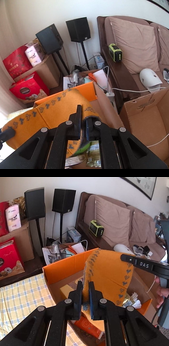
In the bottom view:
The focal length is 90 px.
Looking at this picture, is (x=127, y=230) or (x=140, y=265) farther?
(x=127, y=230)

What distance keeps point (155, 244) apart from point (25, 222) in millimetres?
2192

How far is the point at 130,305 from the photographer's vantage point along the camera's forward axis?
23.6 centimetres

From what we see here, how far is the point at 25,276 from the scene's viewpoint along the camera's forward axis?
0.491m

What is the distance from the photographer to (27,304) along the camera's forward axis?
229 millimetres

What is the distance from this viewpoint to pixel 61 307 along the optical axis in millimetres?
68

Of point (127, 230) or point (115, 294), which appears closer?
point (115, 294)

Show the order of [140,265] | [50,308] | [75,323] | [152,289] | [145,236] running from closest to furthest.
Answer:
1. [50,308]
2. [140,265]
3. [75,323]
4. [152,289]
5. [145,236]

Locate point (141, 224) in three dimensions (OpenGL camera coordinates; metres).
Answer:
(0.909, 0.589, -1.091)

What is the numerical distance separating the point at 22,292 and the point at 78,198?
95.6 centimetres

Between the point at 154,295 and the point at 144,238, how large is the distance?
1.187 metres

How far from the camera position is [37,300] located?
0.249 m

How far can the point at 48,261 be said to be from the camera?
553mm

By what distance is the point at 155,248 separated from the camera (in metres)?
1.288

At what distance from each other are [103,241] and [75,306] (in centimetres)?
61.3

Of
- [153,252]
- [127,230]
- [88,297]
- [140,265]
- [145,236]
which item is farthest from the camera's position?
[145,236]

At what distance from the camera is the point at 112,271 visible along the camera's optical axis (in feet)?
0.616

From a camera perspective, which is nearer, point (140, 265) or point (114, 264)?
point (140, 265)

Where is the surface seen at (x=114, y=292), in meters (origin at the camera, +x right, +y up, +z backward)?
(0.065, -0.067, -0.176)

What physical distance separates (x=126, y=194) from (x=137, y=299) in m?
1.373

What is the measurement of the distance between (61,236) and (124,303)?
2.795 ft

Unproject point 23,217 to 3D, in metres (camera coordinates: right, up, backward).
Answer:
(-0.483, 0.353, -0.511)

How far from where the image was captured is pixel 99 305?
7.7 centimetres
